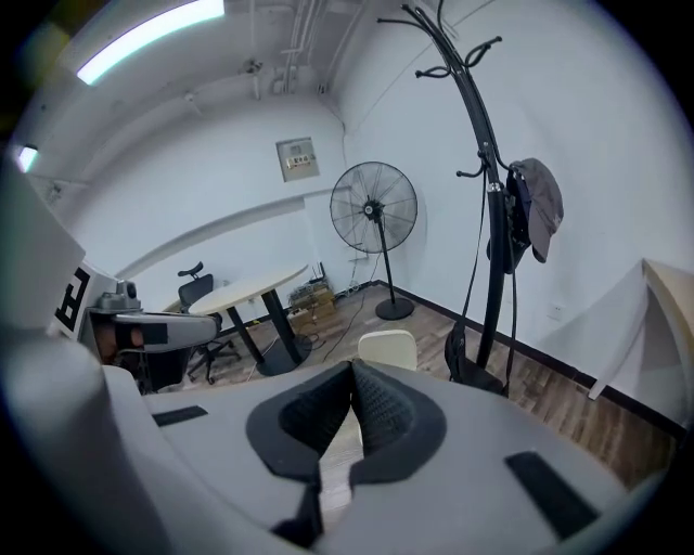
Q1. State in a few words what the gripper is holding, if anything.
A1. Nothing, it's empty

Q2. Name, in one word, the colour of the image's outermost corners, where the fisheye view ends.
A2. Black

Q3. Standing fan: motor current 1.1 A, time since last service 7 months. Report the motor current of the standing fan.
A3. The standing fan's motor current is 1.1 A.

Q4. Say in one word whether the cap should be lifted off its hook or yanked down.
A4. Lifted

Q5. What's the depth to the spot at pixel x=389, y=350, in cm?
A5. Looks like 52 cm.

